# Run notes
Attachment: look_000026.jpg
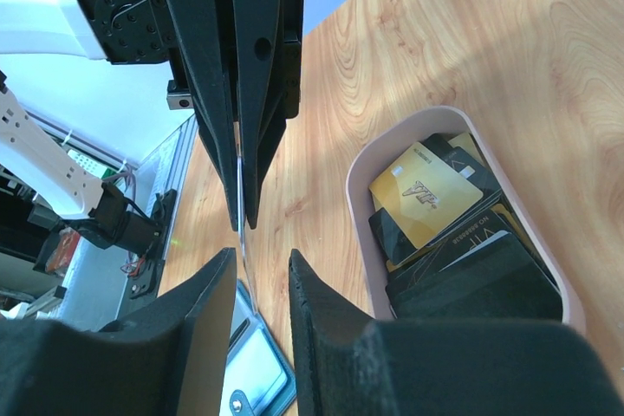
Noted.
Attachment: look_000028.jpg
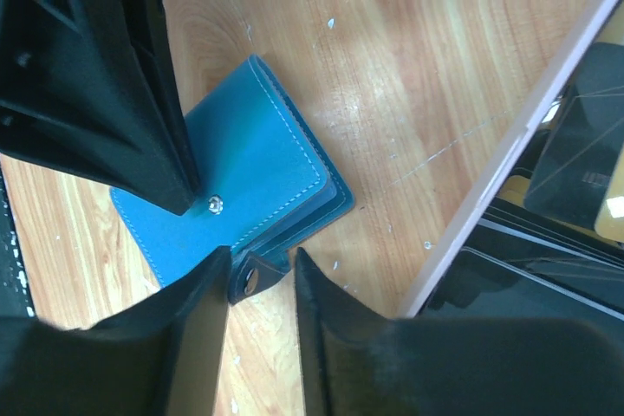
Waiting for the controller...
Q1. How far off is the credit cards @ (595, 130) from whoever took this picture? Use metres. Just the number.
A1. 0.110

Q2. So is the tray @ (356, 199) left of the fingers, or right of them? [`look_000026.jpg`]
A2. right

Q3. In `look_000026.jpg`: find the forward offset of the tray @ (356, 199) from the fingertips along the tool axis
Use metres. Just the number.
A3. 0.115

